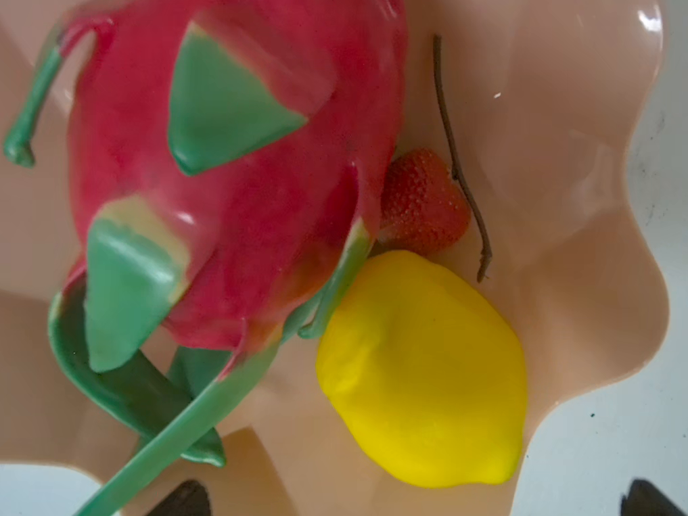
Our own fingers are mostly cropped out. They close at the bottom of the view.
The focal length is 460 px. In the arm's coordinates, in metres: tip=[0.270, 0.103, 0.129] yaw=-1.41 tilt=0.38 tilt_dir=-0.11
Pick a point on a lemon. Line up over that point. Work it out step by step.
Lemon: pixel (417, 366)
Going straight down, the gripper lands at: (391, 393)
Gap right in the image ≈ 0.008 m
Gap up in the image ≈ 0.008 m
Image right, in the arm's axes = (cos(yaw), sin(yaw)) = (cos(-1.41), sin(-1.41)) = (0.160, -0.987)
Image up, in the arm's axes = (-sin(yaw), cos(yaw)) = (0.987, 0.160)
Move = gap right × image right + gap up × image up = 0.008 × (0.160, -0.987) + 0.008 × (0.987, 0.160) = (0.009, -0.007) m
Goal = tip + move = (0.270, 0.103) + (0.009, -0.007) = (0.279, 0.096) m
Distance to move = √(0.009² + (-0.007)²) = 0.011 m
Lined up already (within 0.02 m)? 0.011 < 0.02, so yes
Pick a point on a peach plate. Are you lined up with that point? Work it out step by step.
Peach plate: pixel (559, 64)
Going straight down, the gripper lands at: (391, 393)
Gap right in the image ≈ 0.060 m
Gap up in the image ≈ 0.106 m
Image right, in the arm's axes = (cos(yaw), sin(yaw)) = (cos(-1.41), sin(-1.41)) = (0.160, -0.987)
Image up, in the arm's axes = (-sin(yaw), cos(yaw)) = (0.987, 0.160)
Move = gap right × image right + gap up × image up = 0.060 × (0.160, -0.987) + 0.106 × (0.987, 0.160) = (0.114, -0.042) m
Goal = tip + move = (0.270, 0.103) + (0.114, -0.042) = (0.384, 0.061) m
Distance to move = √(0.114² + (-0.042)²) = 0.121 m
Lined up (within 0.02 m)? 0.121 ≥ 0.02, so no
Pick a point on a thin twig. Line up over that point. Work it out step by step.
Thin twig: pixel (454, 157)
Going straight down, the gripper lands at: (391, 393)
Gap right in the image ≈ 0.027 m
Gap up in the image ≈ 0.077 m
Image right, in the arm's axes = (cos(yaw), sin(yaw)) = (cos(-1.41), sin(-1.41)) = (0.160, -0.987)
Image up, in the arm's axes = (-sin(yaw), cos(yaw)) = (0.987, 0.160)
Move = gap right × image right + gap up × image up = 0.027 × (0.160, -0.987) + 0.077 × (0.987, 0.160) = (0.080, -0.014) m
Goal = tip + move = (0.270, 0.103) + (0.080, -0.014) = (0.350, 0.089) m
Distance to move = √(0.080² + (-0.014)²) = 0.081 m
Lined up already (within 0.02 m)? 0.081 ≥ 0.02, so no
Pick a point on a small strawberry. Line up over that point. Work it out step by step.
Small strawberry: pixel (417, 199)
Going straight down, the gripper lands at: (391, 393)
Gap right in the image ≈ 0.011 m
Gap up in the image ≈ 0.061 m
Image right, in the arm's axes = (cos(yaw), sin(yaw)) = (cos(-1.41), sin(-1.41)) = (0.160, -0.987)
Image up, in the arm's axes = (-sin(yaw), cos(yaw)) = (0.987, 0.160)
Move = gap right × image right + gap up × image up = 0.011 × (0.160, -0.987) + 0.061 × (0.987, 0.160) = (0.062, -0.001) m
Goal = tip + move = (0.270, 0.103) + (0.062, -0.001) = (0.332, 0.102) m
Distance to move = √(0.062² + (-0.001)²) = 0.062 m
Lined up already (within 0.02 m)? 0.062 ≥ 0.02, so no
